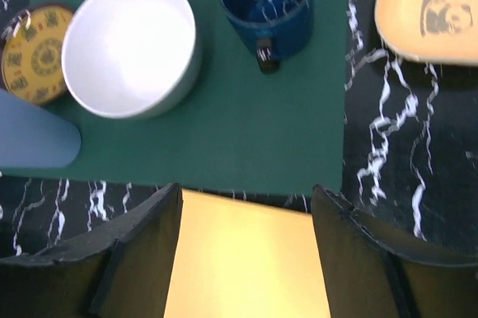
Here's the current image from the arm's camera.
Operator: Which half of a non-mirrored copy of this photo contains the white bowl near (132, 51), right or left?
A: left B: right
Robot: A
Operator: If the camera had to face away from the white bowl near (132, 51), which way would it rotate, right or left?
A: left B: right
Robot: B
